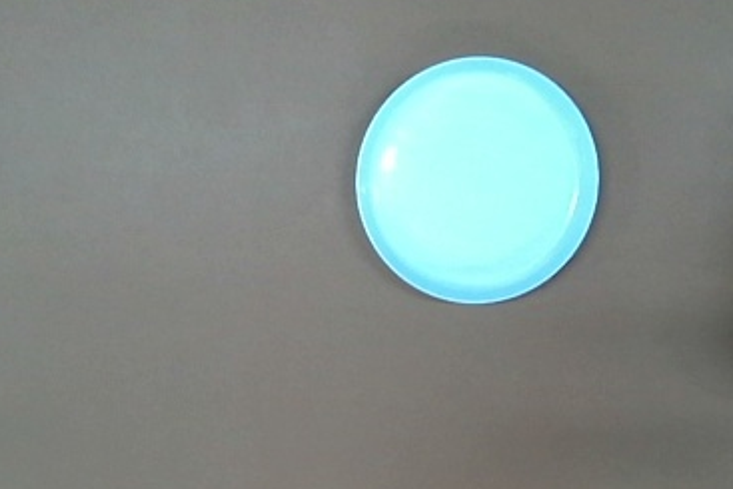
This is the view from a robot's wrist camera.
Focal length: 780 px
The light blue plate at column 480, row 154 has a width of 19 cm.
